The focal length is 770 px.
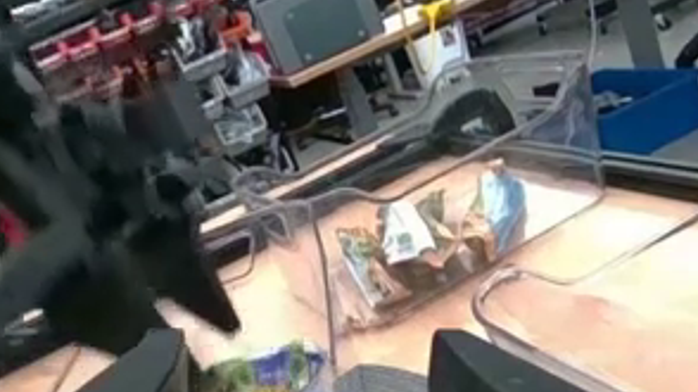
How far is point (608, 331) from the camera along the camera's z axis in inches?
17.43

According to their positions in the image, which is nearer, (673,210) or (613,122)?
(673,210)

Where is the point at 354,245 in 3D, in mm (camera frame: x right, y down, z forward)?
(2, 40, 618)

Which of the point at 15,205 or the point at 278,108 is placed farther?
the point at 278,108

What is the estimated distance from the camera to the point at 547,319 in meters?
0.475

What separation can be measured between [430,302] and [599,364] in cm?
14.8

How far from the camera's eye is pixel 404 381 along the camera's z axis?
461mm

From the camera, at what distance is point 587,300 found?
1.574 ft

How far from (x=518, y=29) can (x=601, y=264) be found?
3.714 m

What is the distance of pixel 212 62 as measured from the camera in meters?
2.264

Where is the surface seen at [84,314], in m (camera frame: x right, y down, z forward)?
(-0.122, 0.055, 0.337)

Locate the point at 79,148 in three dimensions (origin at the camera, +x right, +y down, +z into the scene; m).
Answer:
(-0.135, -0.024, 0.370)

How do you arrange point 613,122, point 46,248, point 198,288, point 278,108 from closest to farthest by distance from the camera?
point 46,248
point 198,288
point 278,108
point 613,122

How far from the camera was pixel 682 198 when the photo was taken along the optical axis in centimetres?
56.1

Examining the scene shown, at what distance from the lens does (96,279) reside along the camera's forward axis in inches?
12.65

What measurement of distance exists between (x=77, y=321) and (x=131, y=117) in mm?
101

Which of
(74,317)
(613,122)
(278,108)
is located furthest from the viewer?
(613,122)

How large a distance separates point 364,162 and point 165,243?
45.7 cm

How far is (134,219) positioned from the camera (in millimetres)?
393

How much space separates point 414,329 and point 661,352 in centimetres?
15.9

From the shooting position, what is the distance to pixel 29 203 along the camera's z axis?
0.356 m

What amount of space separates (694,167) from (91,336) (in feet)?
1.416

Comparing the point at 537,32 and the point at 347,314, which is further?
the point at 537,32
